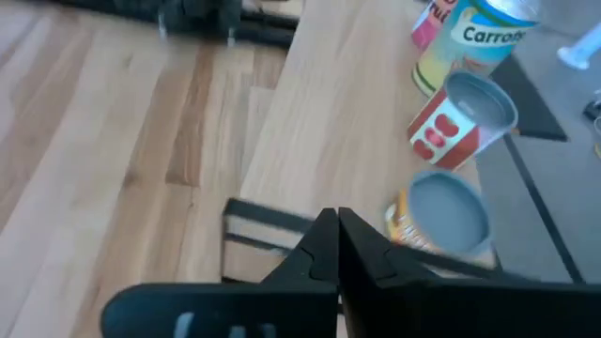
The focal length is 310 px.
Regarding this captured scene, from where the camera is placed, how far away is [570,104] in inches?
84.98

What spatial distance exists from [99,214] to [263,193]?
21.4 centimetres

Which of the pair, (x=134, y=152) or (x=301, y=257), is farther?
(x=134, y=152)

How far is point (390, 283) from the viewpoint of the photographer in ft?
0.191

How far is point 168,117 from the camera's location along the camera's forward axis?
0.395 m

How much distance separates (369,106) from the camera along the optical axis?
0.280 meters

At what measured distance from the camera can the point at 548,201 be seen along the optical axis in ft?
5.276

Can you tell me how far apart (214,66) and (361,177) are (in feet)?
1.087

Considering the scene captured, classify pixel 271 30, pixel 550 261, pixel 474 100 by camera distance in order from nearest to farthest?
pixel 474 100
pixel 271 30
pixel 550 261

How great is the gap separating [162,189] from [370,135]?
0.776 ft

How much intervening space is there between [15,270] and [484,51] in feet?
1.496

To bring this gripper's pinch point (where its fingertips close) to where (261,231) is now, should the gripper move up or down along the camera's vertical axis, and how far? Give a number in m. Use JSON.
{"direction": "down", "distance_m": 0.019}

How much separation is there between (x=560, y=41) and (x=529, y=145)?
5.192ft

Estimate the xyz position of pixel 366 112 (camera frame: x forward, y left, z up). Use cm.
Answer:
(27.6, -5.5, 5.3)

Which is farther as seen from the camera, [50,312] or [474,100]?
[50,312]

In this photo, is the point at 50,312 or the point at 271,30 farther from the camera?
the point at 271,30

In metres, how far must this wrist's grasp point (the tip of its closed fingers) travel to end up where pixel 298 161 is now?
0.124

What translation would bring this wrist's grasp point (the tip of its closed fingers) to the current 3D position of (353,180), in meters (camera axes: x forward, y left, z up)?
(0.124, -0.026, 0.011)

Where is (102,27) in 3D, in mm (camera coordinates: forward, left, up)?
(448, 299, 212)

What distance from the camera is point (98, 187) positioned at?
1.075 feet

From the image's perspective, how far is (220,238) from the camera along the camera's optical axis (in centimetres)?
33.1

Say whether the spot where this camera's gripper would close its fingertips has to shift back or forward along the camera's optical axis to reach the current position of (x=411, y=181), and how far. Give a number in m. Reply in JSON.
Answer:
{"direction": "forward", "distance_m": 0.128}

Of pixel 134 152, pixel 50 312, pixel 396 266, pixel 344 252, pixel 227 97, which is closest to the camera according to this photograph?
pixel 396 266

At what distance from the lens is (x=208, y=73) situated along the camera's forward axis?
451 millimetres

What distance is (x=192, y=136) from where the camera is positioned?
0.389 metres

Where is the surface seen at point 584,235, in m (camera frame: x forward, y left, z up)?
(1.541, -1.415, -0.323)

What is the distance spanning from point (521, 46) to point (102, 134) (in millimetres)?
3024
